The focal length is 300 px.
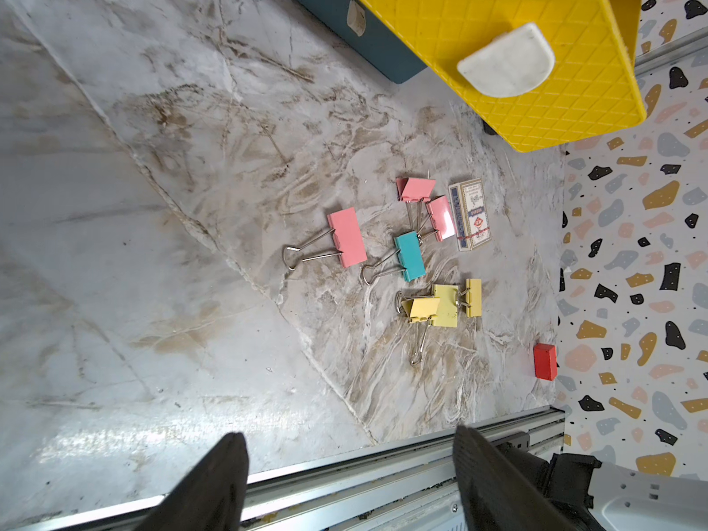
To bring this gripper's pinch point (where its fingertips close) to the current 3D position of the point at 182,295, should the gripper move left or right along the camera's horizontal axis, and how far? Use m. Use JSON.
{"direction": "left", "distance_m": 0.121}

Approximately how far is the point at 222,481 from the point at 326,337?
0.208m

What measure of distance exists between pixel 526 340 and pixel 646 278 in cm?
31.1

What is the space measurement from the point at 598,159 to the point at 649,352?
41.7 centimetres

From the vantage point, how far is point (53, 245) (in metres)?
0.171

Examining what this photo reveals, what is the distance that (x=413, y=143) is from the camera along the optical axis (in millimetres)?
372

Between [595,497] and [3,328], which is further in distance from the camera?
[595,497]

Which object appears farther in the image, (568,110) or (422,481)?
(422,481)

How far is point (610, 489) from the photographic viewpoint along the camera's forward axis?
0.354 m

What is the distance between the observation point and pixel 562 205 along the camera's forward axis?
689 mm

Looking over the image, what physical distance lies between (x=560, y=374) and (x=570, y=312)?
0.459 ft

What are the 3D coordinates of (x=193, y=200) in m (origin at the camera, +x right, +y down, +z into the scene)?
(-0.117, -0.044, 0.217)

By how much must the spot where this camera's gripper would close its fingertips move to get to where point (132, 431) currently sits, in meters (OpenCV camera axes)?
(-0.144, 0.047, 0.096)

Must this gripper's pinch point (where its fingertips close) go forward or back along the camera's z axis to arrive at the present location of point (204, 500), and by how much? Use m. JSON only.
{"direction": "back", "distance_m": 0.026}

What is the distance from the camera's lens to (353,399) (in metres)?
0.302

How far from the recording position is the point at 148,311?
197 mm

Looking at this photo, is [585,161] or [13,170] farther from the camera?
[585,161]

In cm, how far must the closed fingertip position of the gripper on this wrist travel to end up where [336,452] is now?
22.8

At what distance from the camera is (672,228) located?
0.607m

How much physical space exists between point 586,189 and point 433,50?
786mm

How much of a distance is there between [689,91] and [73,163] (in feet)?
3.279

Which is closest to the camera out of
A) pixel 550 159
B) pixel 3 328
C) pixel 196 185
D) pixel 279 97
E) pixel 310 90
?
pixel 3 328

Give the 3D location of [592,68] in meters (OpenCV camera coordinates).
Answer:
(0.112, -0.086, 0.144)

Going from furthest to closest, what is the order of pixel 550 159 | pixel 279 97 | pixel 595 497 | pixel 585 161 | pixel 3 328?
1. pixel 585 161
2. pixel 550 159
3. pixel 595 497
4. pixel 279 97
5. pixel 3 328

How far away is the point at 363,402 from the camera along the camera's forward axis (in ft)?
1.018

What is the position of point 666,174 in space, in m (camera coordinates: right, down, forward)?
(0.646, -0.176, 0.629)

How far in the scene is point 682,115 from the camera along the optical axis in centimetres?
62.7
